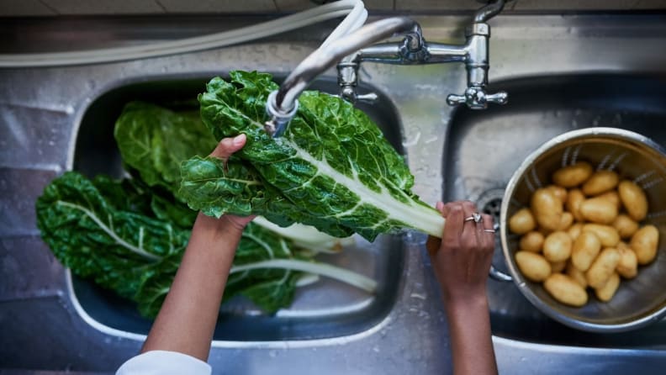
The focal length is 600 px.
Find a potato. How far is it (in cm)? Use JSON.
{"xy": [547, 208], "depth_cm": 74.9}
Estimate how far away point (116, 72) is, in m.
0.815
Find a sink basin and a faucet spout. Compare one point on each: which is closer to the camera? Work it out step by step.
Sink basin: pixel (238, 312), depth ≈ 86.0 cm
Faucet spout: pixel (324, 64), depth ≈ 49.3 cm
Compare the depths: 49.3 < 86.0
Closer to the camera: faucet spout
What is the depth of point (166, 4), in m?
0.775
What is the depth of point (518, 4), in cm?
74.9
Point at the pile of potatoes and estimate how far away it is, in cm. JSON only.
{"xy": [584, 234], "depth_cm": 73.7}
